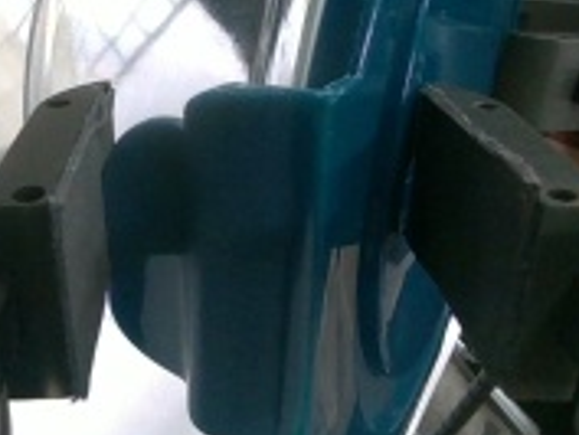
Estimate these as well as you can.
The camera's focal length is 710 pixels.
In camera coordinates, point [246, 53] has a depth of 0.112 m.
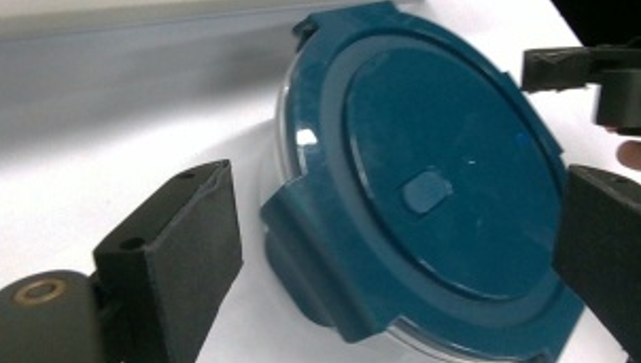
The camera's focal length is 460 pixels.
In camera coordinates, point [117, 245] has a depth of 0.073 m.
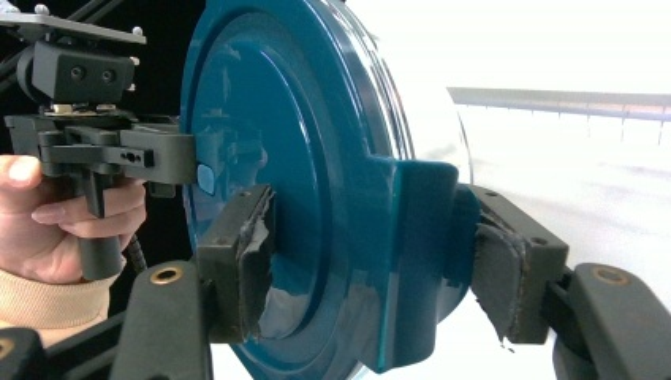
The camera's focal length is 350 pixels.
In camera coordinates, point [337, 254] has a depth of 0.082 m.
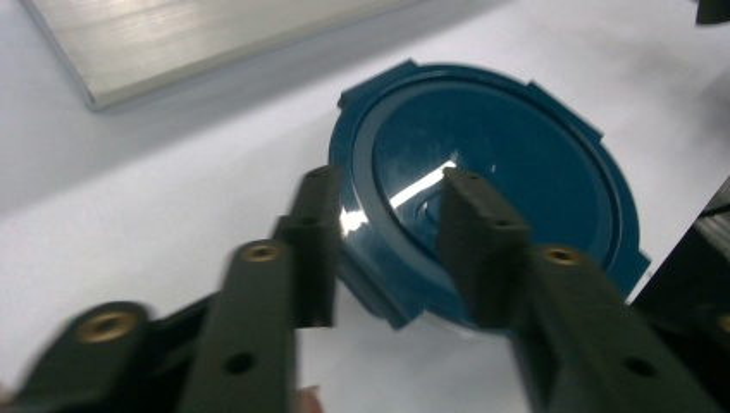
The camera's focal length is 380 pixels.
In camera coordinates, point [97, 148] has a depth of 0.220 m.
